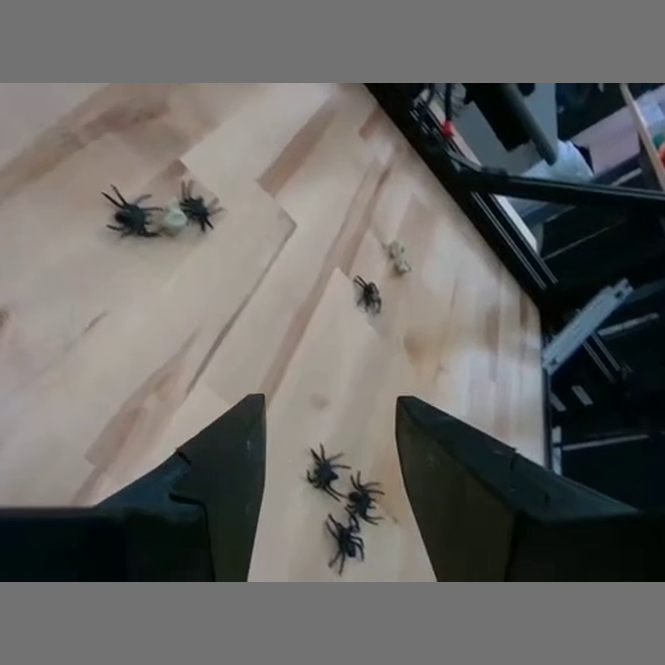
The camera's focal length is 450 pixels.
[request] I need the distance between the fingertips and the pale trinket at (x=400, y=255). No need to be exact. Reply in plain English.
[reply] Something like 33 centimeters.
